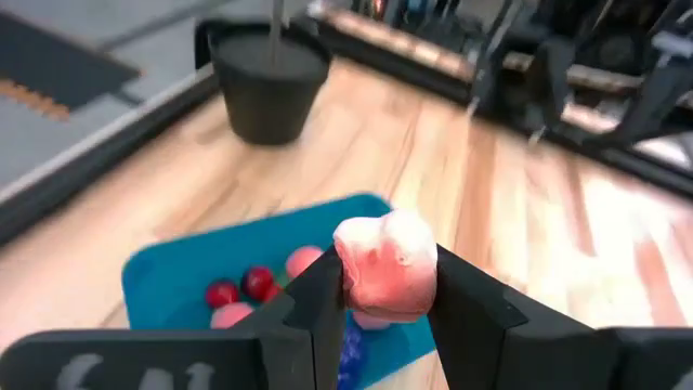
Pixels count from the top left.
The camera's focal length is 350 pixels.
Operator: I'd like the distance from the camera to the surface at 230,73. (Unit: centimeters)
Robot: 32.4 cm.
Operator: What's the distance from my viewpoint to the surface at 544,165? (Unit: centimeters)
Robot: 52.0 cm.
Operator: Estimate the distance between the camera and the surface at 393,46. (Unit: centimeters)
Robot: 65.3 cm.
Operator: Let me know whether the surface at 51,54 is farther from the camera than 130 cm.
Robot: Yes.
Operator: What depth does the camera see the surface at 174,348 at? (Unit: centimeters)
Robot: 3.5 cm.
Operator: From where the camera stands, is the surface at 551,192 or the surface at 578,163 closer?
Robot: The surface at 551,192.
